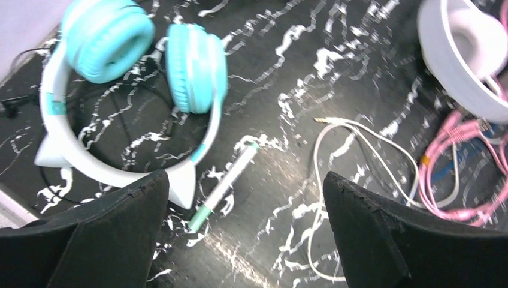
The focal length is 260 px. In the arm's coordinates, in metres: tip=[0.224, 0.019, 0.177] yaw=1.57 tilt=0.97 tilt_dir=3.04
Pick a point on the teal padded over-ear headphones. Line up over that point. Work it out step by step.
Teal padded over-ear headphones: at (108, 28)
Spot straight below the gripper: (228, 172)
Gap right in the picture: about -0.113 m
Gap up in the picture: about 0.131 m
Picture right, in the arm's axes = (cos(yaw), sin(yaw)) = (cos(1.57), sin(1.57)) = (0.001, 1.000)
Picture up, in the arm's axes = (-sin(yaw), cos(yaw)) = (-1.000, 0.001)
Move = gap right * picture right + gap up * picture up = -0.113 * (0.001, 1.000) + 0.131 * (-1.000, 0.001) = (-0.131, -0.113) m
Goal = tip + move = (0.224, 0.019) + (-0.131, -0.113) = (0.093, -0.094) m
Distance to move = sqrt((-0.131)^2 + (-0.113)^2) = 0.173 m
Lined up to begin with (within 0.02 m)? 0.173 >= 0.02, so no
